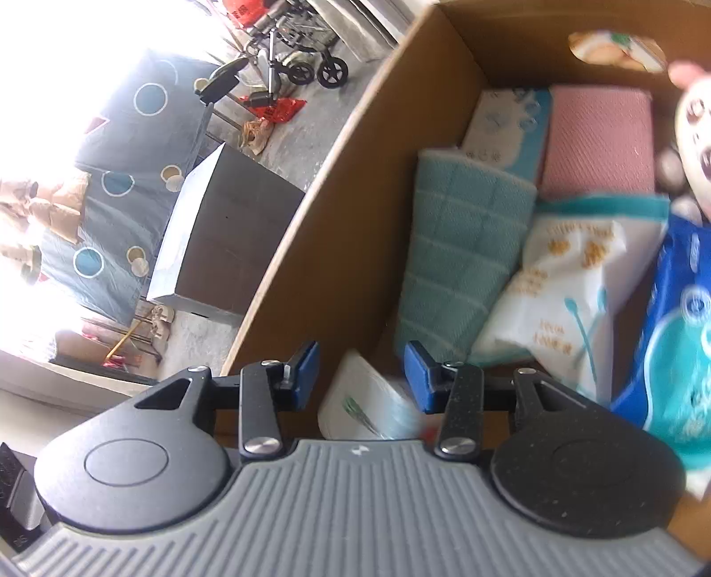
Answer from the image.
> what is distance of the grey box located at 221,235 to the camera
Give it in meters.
About 1.028 m
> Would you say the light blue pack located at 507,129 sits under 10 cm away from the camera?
No
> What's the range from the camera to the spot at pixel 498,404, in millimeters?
About 79 mm
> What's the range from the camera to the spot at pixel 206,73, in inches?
About 70.0 in
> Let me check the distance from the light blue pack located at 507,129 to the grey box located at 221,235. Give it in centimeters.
About 96.9 cm
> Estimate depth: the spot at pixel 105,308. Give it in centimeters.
About 175.9 cm
